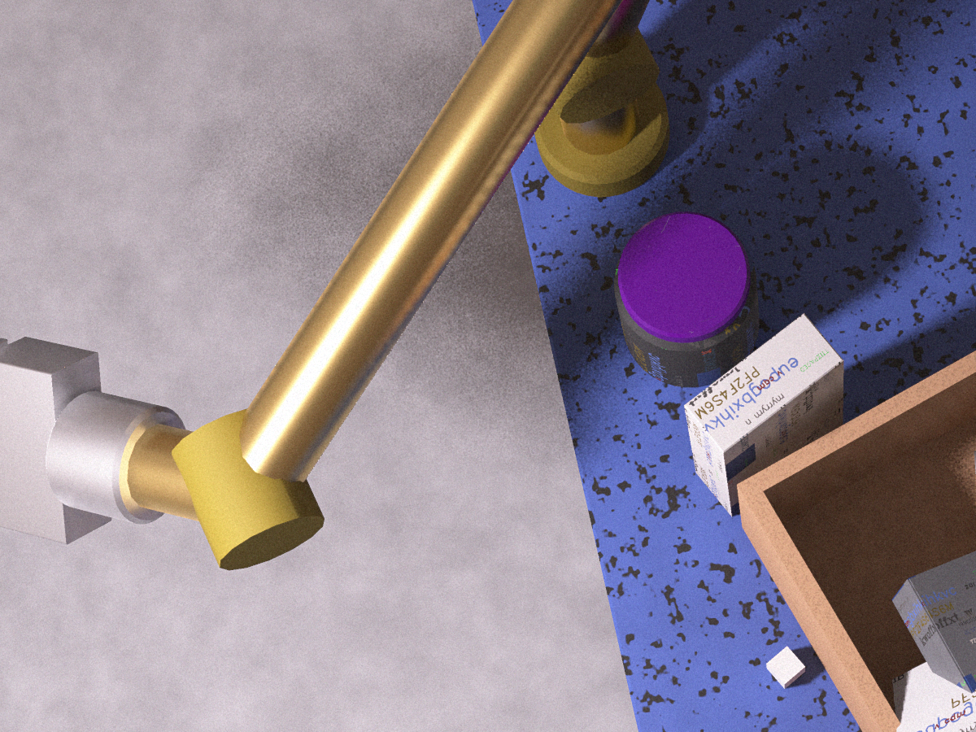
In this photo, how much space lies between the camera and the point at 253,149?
2960 mm

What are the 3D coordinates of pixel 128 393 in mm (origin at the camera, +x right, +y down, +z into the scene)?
(-322, 24, 2911)

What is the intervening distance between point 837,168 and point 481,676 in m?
0.832

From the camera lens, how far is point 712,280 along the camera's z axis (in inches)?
78.31

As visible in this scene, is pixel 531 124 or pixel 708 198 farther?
pixel 708 198

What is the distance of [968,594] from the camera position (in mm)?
1905

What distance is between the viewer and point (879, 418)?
6.395 ft

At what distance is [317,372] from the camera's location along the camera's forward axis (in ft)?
6.056

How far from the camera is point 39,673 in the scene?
2.852m

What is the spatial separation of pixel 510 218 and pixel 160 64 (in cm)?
36.1

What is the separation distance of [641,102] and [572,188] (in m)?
0.072

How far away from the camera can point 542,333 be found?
288.6cm

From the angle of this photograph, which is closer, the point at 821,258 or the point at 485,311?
the point at 821,258

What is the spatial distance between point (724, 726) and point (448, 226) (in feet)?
1.338

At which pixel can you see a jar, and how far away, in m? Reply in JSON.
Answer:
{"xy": [687, 298], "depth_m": 1.987}

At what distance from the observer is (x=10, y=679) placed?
2853mm

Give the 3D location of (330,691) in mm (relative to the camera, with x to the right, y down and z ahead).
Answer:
(-137, 283, 2821)

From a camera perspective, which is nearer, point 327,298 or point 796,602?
point 327,298
